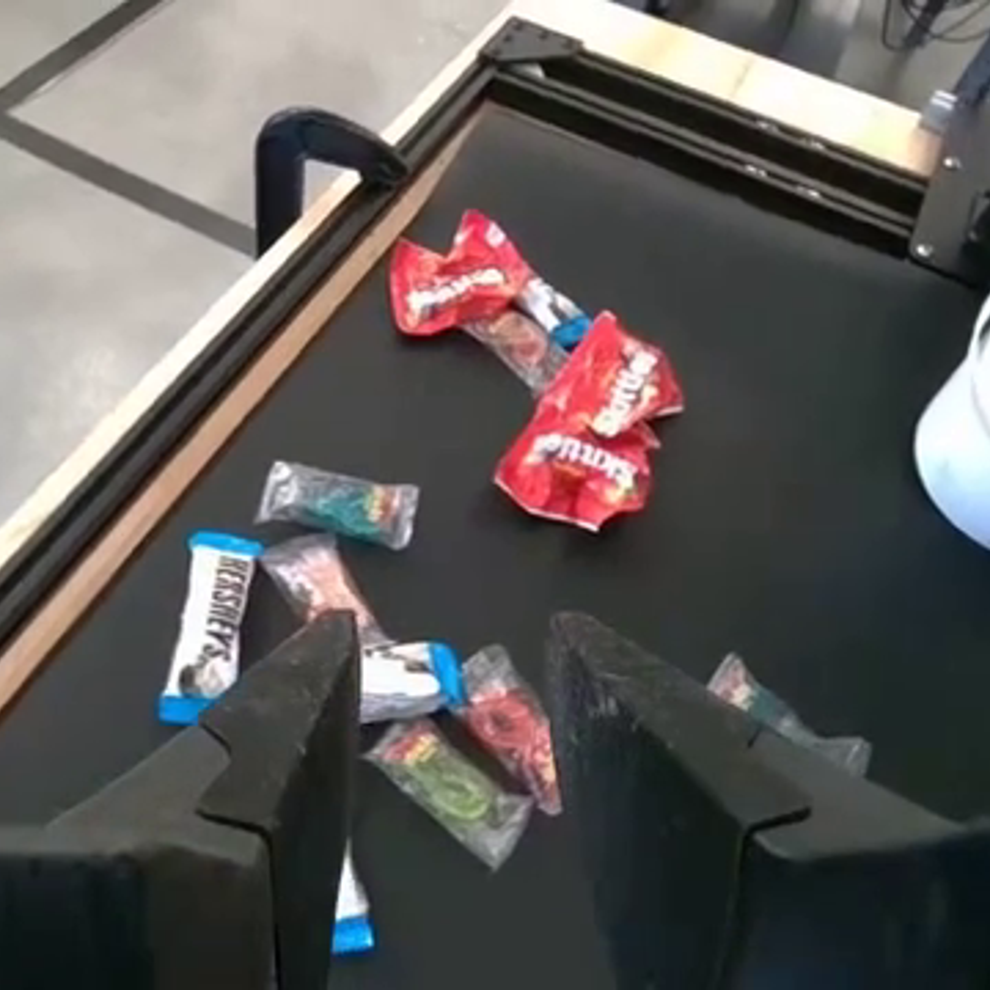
Measured at the fingertips, my distance to the red sweet near column 614, row 389 is 39.8 cm.
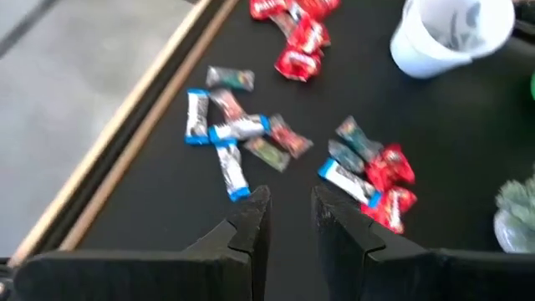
Measured at the fingertips, my distance to the red candy near column 389, row 168 is 35.3 cm.
